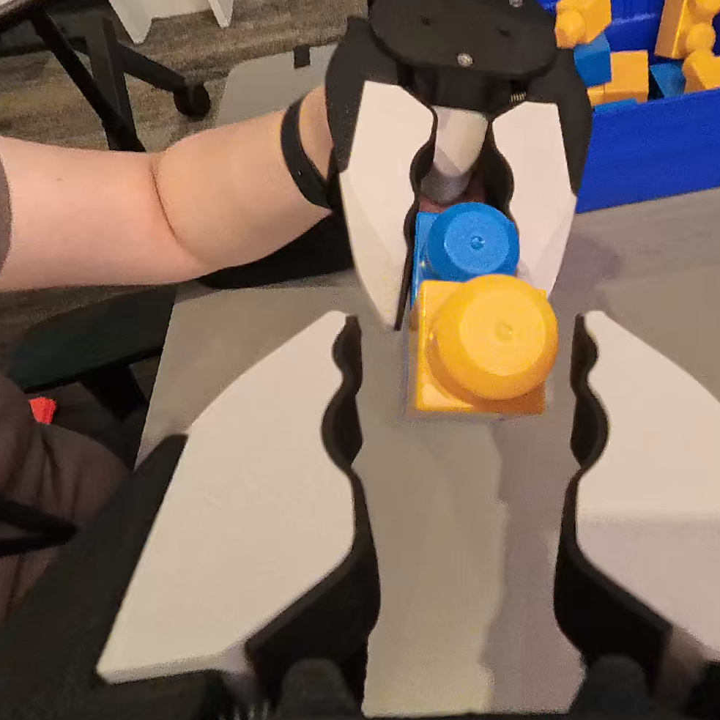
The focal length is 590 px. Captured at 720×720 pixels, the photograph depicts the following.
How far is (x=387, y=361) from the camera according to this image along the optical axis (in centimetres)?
44.1

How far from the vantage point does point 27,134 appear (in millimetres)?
2326

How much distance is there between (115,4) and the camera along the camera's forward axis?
246.4 cm

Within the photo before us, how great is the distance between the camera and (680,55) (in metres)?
0.479

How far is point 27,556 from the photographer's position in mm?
446

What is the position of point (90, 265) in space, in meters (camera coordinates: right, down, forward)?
(-0.184, -0.069, 0.472)

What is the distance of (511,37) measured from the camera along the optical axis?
21.7 centimetres

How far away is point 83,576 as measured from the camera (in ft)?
0.258

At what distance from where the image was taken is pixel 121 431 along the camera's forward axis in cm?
67.0

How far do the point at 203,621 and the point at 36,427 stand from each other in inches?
19.19

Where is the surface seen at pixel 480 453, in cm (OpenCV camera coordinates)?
(8.3, 6.1, 37.7)

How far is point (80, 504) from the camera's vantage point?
1.601 feet

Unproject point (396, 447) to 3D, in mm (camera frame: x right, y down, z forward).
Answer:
(30, 58, 398)
